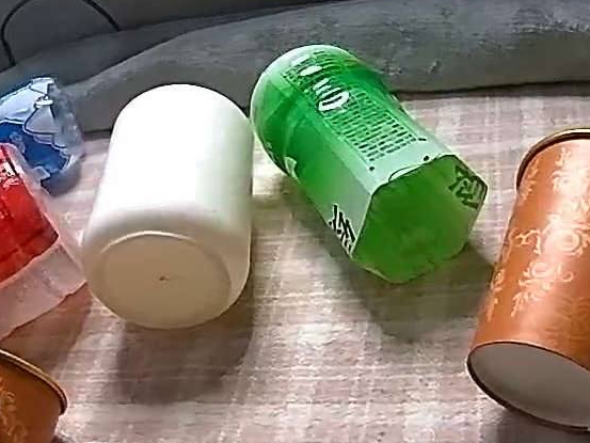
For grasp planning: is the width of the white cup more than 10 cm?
no
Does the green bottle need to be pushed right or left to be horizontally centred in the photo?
left
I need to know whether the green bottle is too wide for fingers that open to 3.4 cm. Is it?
yes
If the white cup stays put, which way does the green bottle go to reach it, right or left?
left
